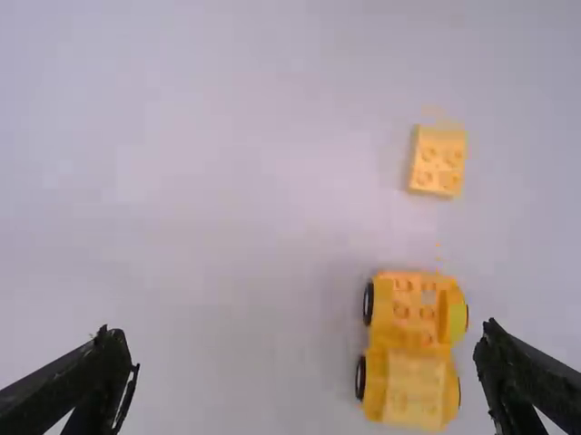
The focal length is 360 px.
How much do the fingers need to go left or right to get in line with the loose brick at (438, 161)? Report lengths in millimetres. right 89 mm
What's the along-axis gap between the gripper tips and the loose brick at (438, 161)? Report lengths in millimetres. 149 mm
